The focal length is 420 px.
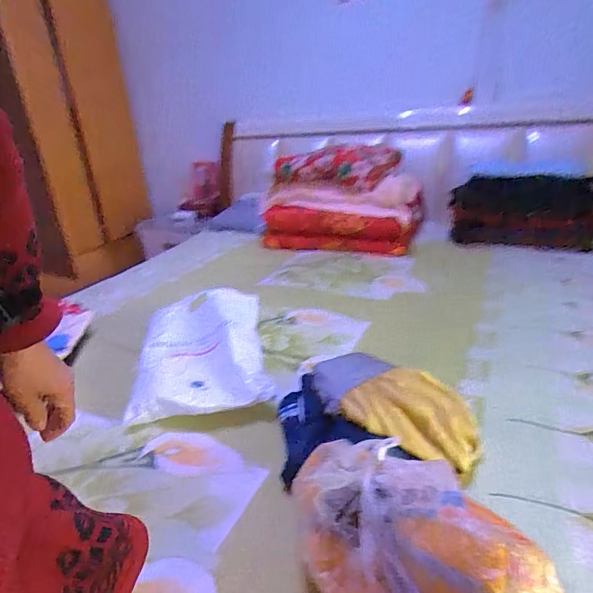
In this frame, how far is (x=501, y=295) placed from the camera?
1.130 meters

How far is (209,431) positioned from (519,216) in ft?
4.754

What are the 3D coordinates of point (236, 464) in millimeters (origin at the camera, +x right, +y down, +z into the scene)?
(-102, 285, 699)

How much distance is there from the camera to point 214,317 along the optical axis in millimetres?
988

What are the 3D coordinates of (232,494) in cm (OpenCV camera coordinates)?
(-10.1, 30.8, 64.1)

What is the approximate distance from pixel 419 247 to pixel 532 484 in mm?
1233

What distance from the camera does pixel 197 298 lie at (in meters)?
1.076

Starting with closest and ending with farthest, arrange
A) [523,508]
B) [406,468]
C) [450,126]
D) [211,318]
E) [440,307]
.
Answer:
1. [406,468]
2. [523,508]
3. [211,318]
4. [440,307]
5. [450,126]

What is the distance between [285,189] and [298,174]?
97 millimetres

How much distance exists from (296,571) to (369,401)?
10.47 inches

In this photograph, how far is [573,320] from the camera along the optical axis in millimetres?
1071

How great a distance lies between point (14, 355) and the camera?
1.239ft

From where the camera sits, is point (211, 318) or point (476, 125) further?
point (476, 125)

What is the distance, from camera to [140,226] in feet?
7.495

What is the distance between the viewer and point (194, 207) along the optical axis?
7.919 feet

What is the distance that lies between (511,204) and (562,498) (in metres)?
1.304

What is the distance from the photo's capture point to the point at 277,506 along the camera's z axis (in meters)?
0.612

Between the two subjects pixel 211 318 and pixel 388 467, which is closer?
pixel 388 467

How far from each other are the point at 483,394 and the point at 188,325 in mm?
654

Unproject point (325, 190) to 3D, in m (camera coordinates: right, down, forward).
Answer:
(0.103, -0.383, 1.549)

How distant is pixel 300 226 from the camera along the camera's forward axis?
1.689 metres

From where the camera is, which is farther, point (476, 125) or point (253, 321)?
point (476, 125)

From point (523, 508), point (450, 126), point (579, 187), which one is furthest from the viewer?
point (450, 126)
